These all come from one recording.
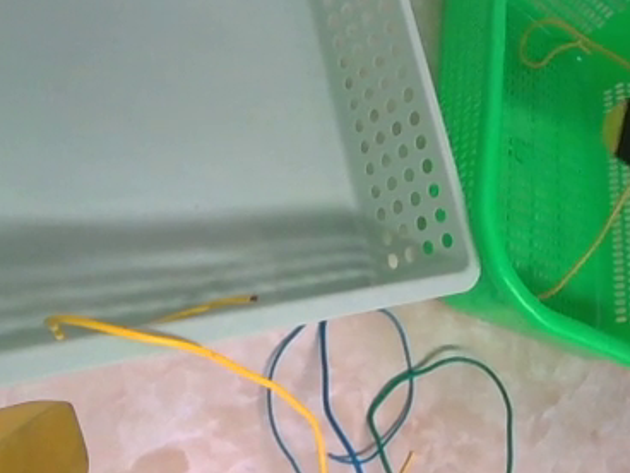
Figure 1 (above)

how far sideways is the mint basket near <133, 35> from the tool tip left: 155 mm
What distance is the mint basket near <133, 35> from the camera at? 366 mm
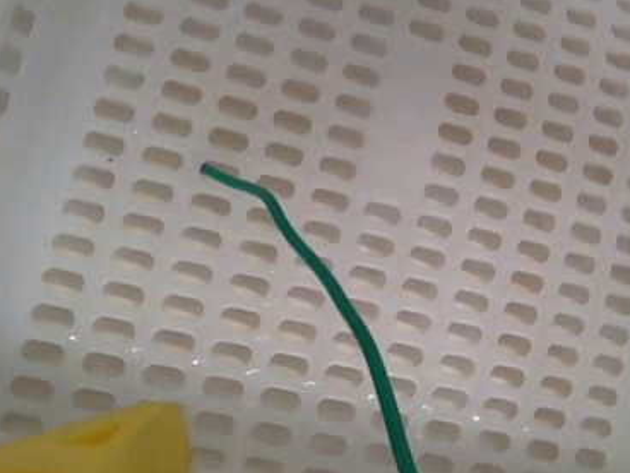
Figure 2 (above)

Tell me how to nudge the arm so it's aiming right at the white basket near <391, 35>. left: 8 mm, up: 26 mm
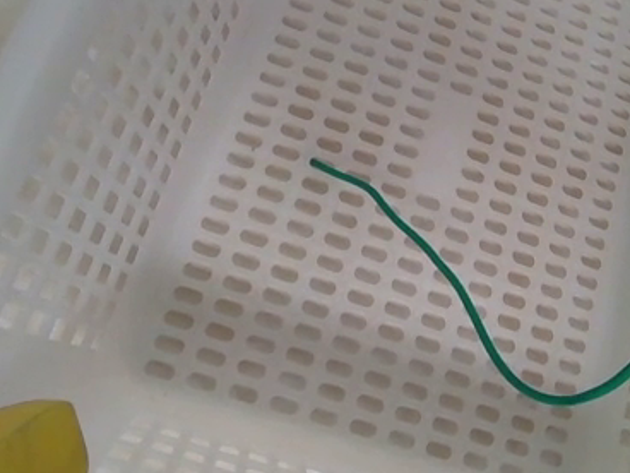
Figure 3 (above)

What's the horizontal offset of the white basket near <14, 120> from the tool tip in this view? left: 99 mm
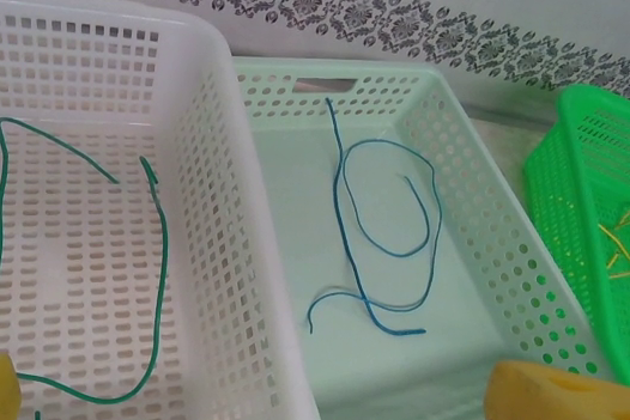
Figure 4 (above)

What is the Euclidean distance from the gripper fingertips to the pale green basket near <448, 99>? 444 mm
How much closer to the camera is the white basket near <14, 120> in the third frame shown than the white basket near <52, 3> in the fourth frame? 178 mm
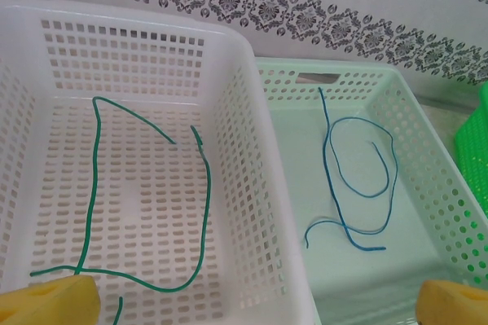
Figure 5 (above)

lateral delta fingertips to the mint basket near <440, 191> right: 237 mm
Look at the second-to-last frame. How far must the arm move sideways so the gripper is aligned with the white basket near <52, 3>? left: 146 mm
